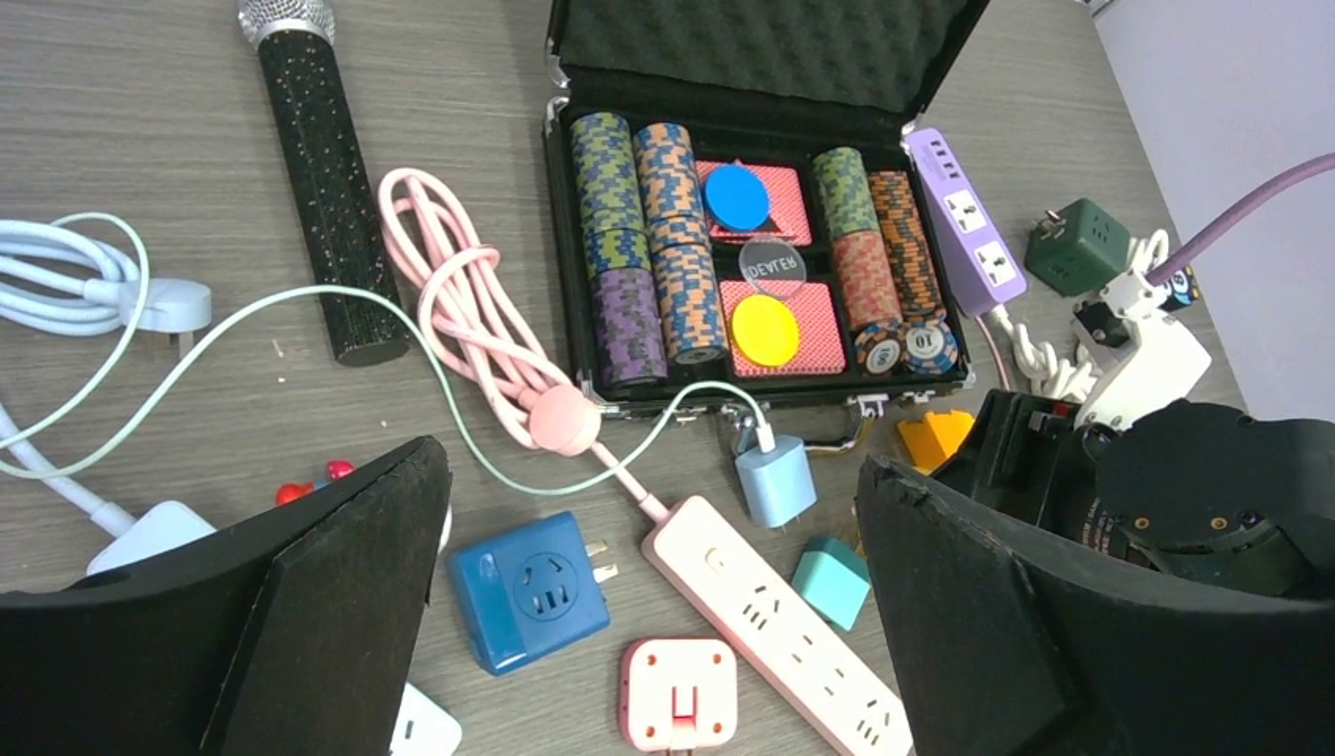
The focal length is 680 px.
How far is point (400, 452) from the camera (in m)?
0.133
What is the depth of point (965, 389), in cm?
54.1
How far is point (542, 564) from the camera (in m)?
0.322
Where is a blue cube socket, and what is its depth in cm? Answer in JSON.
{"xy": [526, 586], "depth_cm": 31.6}
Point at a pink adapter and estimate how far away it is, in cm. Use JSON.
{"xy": [679, 670], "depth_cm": 37.5}
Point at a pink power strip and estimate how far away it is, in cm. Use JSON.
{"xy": [702, 555], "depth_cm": 38.7}
